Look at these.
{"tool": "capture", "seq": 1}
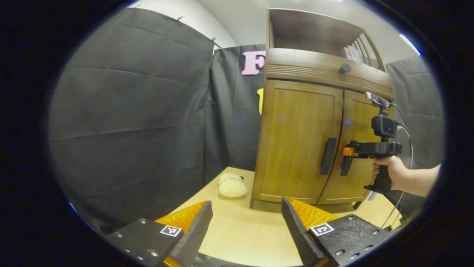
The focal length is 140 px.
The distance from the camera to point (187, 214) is 8.7 cm.
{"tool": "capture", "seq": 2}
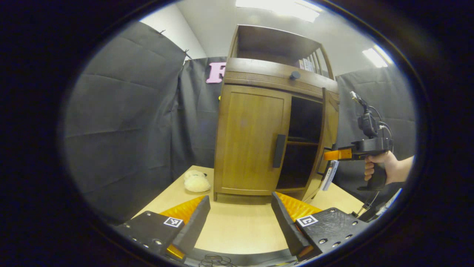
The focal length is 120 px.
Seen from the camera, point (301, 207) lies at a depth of 7.9 cm.
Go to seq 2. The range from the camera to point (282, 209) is 8.4 cm.
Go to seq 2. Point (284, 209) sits 8.3 cm from the camera.
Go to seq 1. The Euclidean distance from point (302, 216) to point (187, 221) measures 9.0 cm.
